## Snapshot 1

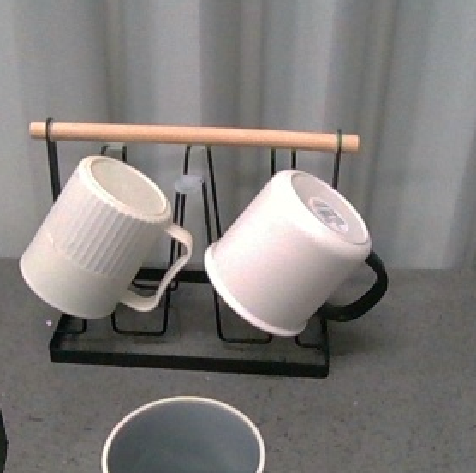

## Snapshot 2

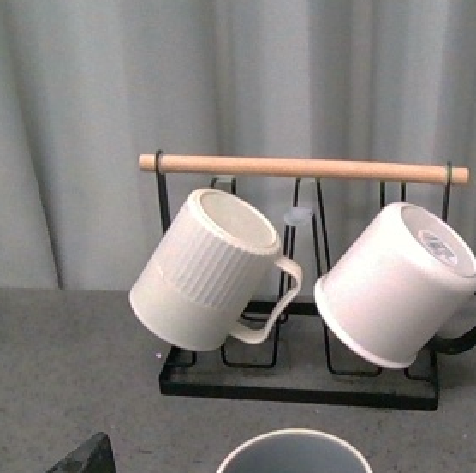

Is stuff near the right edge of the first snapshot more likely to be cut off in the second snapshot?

yes

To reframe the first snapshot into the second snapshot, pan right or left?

left

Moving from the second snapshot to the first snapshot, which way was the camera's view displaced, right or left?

right

